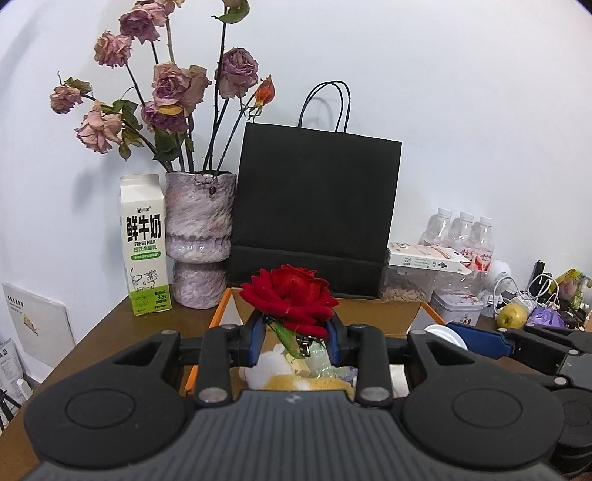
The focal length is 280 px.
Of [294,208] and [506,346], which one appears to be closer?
[506,346]

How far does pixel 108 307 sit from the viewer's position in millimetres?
606

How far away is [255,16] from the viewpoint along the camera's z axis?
427mm

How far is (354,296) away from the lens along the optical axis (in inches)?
17.99

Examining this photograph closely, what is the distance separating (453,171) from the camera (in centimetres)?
52.0

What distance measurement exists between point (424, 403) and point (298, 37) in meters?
0.607

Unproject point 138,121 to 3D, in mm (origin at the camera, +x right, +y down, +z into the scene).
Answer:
(-279, -225, 401)

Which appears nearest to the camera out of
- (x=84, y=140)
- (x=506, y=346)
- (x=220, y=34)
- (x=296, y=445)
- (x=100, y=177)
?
(x=296, y=445)

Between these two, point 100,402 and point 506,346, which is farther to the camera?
point 506,346

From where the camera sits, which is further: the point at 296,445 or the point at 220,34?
the point at 220,34

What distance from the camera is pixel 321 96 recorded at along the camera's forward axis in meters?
0.482

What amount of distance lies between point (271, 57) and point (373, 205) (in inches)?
14.11

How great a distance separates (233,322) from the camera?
1.279ft

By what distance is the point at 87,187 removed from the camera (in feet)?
1.706

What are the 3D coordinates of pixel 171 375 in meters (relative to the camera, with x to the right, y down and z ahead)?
(-0.039, 0.041, 0.075)

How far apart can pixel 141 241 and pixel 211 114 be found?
0.283m

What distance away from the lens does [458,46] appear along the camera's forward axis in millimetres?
433

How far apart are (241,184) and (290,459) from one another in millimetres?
416

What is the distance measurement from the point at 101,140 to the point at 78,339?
707 mm

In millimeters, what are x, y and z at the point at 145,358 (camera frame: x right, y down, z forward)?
(-50, 38, 78)

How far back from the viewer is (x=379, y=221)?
0.427 meters

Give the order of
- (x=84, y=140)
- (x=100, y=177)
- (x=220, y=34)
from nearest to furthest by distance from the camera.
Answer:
(x=84, y=140), (x=220, y=34), (x=100, y=177)

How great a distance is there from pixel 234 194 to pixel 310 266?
0.577 feet
